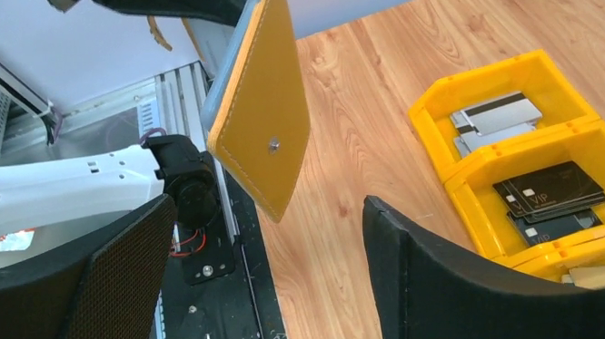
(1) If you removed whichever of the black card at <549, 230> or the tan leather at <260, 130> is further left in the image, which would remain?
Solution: the black card
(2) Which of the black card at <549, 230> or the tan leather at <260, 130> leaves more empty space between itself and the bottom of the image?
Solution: the tan leather
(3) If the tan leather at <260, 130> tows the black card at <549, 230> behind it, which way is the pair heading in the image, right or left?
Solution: left
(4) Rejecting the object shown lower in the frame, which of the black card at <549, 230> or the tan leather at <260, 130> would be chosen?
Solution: the tan leather
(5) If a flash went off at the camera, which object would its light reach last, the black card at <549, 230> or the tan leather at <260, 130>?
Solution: the black card
